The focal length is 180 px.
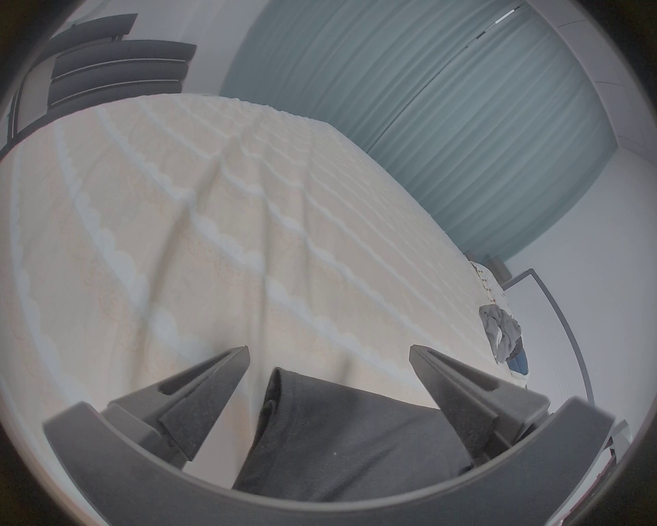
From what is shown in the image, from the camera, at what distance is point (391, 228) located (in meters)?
0.390

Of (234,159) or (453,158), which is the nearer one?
(234,159)

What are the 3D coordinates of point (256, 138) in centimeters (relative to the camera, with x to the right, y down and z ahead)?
(-13.0, -22.8, 27.1)

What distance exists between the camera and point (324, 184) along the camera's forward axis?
311mm

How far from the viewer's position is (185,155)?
6.15 inches

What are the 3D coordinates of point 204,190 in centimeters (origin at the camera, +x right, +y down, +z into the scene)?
(-11.9, -7.0, 14.4)

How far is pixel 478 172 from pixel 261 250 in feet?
5.716

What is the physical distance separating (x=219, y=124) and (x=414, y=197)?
1.512m

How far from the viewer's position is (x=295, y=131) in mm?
443

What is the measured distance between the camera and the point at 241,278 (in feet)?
0.413

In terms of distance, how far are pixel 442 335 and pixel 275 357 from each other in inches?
11.29

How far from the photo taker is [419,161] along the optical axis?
1204 mm

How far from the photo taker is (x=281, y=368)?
0.107m

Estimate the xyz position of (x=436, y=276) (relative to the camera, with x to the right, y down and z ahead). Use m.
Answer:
(0.274, 0.032, 0.405)

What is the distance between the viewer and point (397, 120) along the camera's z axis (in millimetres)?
1073

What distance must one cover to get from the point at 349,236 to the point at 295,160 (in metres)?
0.187

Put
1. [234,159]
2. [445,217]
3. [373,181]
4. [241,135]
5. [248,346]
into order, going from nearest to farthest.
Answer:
1. [248,346]
2. [234,159]
3. [241,135]
4. [373,181]
5. [445,217]

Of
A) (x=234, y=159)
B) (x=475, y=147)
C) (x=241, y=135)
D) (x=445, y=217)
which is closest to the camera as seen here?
(x=234, y=159)

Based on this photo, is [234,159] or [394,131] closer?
[234,159]

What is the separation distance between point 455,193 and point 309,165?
4.901ft

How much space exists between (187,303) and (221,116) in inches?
14.84

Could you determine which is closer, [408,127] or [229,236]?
[229,236]

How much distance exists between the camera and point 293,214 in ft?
0.670
